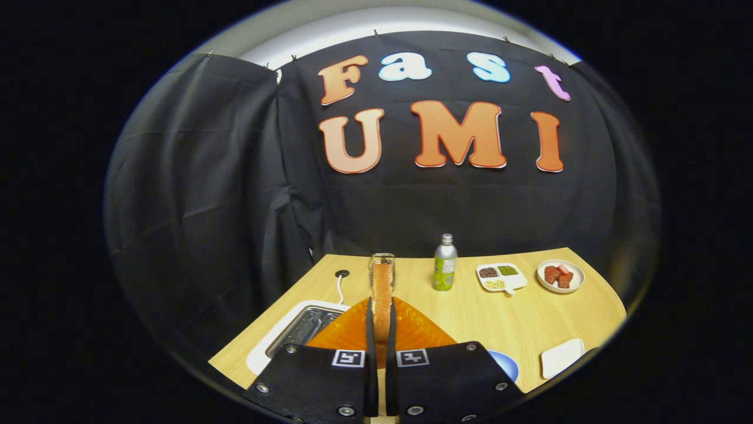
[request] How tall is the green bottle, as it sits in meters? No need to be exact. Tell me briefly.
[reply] The green bottle stands 0.19 m high.
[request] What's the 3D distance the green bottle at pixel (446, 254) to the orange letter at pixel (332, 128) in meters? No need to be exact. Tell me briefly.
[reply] Straight-line distance, the green bottle at pixel (446, 254) to the orange letter at pixel (332, 128): 0.76 m.
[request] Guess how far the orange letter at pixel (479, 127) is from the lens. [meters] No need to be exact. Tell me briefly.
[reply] The distance between the lens and the orange letter at pixel (479, 127) is 0.58 m.
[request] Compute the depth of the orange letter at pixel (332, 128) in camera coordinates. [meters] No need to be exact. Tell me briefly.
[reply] The z-distance from the camera to the orange letter at pixel (332, 128) is 0.78 m.
